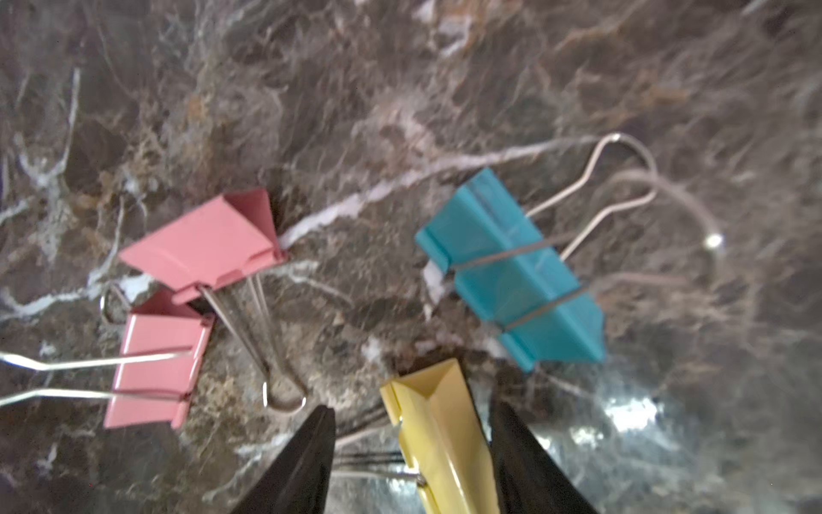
Prompt: I need to point straight at the teal clip at [510, 267]. How much left/right, how much up/down (inches)?
Response: Right by 1.0 inches; up by 2.1 inches.

Prompt: How far apart sideways are the gripper tips and the yellow clip at [441, 435], and in what direction (inches)?
Response: Right by 0.4 inches.

Prompt: Give the depth of the teal clip at [510, 267] relative to the camera. Give it in inches.
Response: Approx. 2.8 inches.

